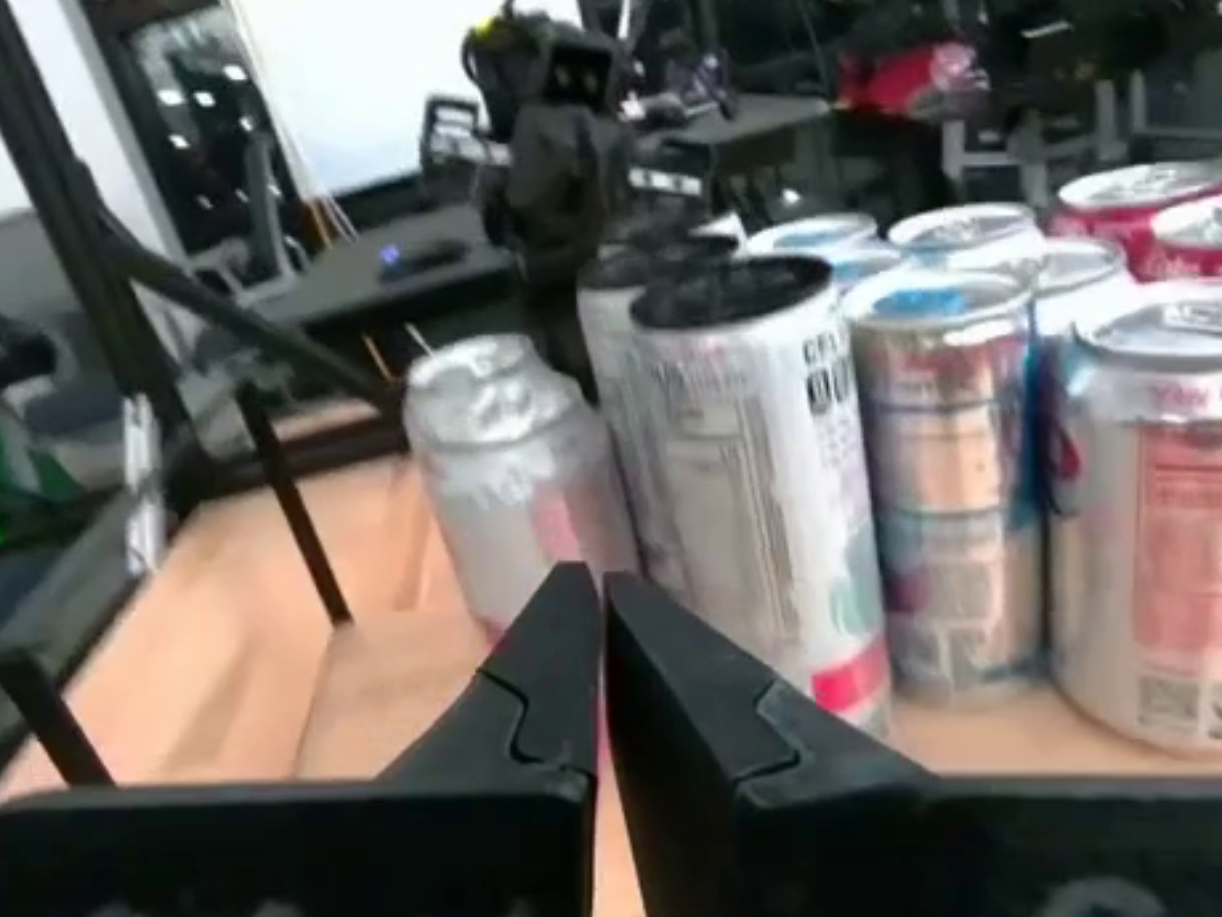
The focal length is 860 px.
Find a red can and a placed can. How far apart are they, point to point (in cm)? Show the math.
Red can: pixel (1111, 200), depth ≈ 32.1 cm
Placed can: pixel (739, 320), depth ≈ 20.8 cm
Difference in the image plane ≈ 17.9 cm
Depth difference = 32.1 - 20.8 = 11.3 cm
Total distance = √(difference in the image plane² + depth difference²) = √(17.9² + 11.3²) = 21.2 cm
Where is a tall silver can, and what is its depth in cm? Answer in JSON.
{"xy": [508, 437], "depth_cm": 27.1}
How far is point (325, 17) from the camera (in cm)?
297.0
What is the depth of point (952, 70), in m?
2.374
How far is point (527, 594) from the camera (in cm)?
28.4
